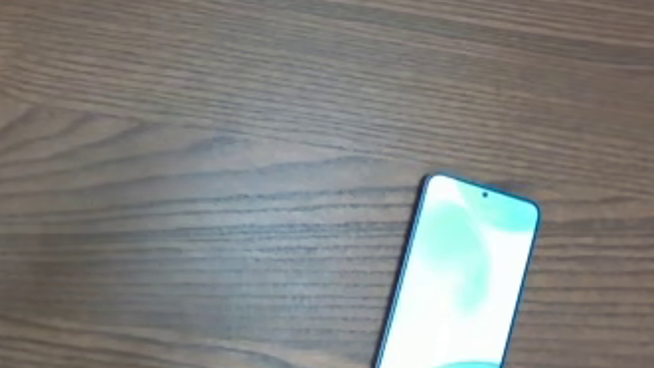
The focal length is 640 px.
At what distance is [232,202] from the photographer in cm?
37.7

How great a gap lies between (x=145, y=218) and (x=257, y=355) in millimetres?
103

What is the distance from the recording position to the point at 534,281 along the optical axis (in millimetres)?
421

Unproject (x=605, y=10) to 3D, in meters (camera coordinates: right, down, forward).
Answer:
(0.175, -0.109, 0.461)

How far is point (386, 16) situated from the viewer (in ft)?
1.378

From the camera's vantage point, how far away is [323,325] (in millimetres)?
381

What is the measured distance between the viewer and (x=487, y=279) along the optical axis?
40.3cm

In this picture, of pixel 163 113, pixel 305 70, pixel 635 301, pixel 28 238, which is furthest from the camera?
pixel 635 301

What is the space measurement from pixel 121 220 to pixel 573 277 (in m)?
0.282

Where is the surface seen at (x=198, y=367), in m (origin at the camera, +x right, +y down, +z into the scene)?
(-0.074, 0.106, 0.358)

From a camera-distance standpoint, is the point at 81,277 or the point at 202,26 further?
the point at 202,26

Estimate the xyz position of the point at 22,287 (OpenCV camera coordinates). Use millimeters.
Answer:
(-172, 58, 337)

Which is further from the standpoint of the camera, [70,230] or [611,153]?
[611,153]

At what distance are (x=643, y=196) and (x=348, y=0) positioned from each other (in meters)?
0.225

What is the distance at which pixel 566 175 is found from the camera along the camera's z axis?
0.437 m

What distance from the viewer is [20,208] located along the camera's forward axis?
1.127ft

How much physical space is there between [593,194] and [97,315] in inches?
12.47

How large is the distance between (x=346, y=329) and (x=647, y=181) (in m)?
0.219

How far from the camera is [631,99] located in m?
0.457

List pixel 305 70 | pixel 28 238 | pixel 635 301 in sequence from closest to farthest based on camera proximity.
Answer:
pixel 28 238
pixel 305 70
pixel 635 301

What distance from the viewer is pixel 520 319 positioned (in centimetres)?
41.5

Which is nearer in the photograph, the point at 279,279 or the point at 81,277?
the point at 81,277

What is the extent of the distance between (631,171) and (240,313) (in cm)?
26.7
